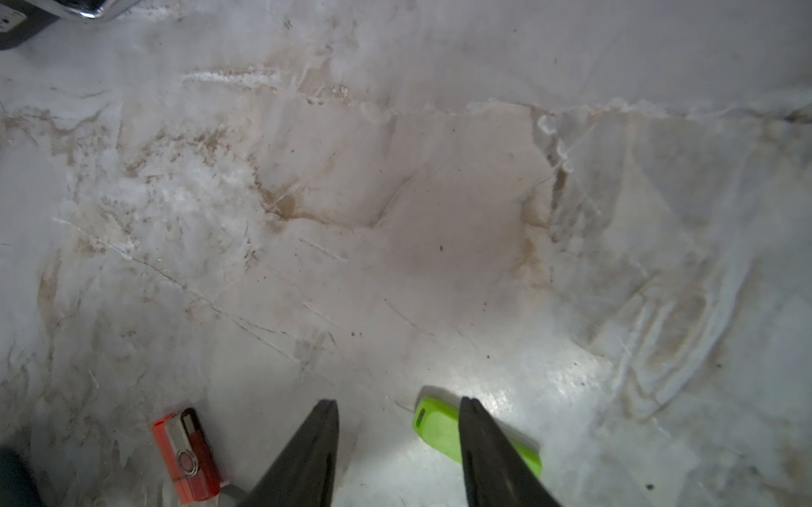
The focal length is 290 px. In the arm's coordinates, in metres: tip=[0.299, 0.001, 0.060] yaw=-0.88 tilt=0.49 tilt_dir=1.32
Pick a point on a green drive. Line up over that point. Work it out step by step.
Green drive: at (434, 432)
Where the gripper would land: (431, 354)
Offset right in the picture ≈ 0.004 m
Offset up in the picture ≈ -0.033 m
Picture right, in the arm's axes = (cos(yaw), sin(yaw)) = (cos(-0.88), sin(-0.88)) = (0.637, -0.771)
Picture up, in the arm's axes = (-sin(yaw), cos(yaw)) = (0.771, 0.637)
Move = offset right × picture right + offset up × picture up = 0.004 × (0.637, -0.771) + (-0.033) × (0.771, 0.637) = (-0.023, -0.024) m
Goal = tip + move = (0.299, 0.001) + (-0.023, -0.024) = (0.276, -0.023) m
Length of the move = √((-0.023)² + (-0.024)²) = 0.033 m
Lined up to begin with (within 0.02 m)? 0.033 ≥ 0.02, so no
